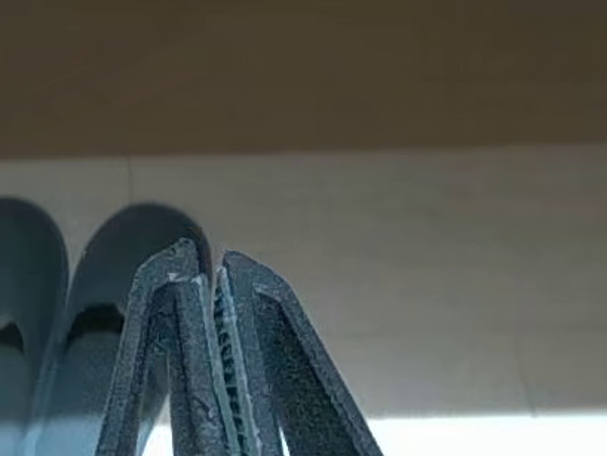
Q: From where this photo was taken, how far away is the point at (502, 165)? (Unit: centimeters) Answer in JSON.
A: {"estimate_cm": 91.4}
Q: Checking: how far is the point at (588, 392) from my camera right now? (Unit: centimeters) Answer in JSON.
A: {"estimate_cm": 79.9}
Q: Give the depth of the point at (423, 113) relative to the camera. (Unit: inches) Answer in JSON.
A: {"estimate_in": 36.8}
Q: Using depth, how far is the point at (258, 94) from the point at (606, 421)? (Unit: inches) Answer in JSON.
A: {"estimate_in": 16.2}
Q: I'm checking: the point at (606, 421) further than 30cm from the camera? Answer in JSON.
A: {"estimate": true}
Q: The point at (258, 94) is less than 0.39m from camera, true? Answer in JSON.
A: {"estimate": false}
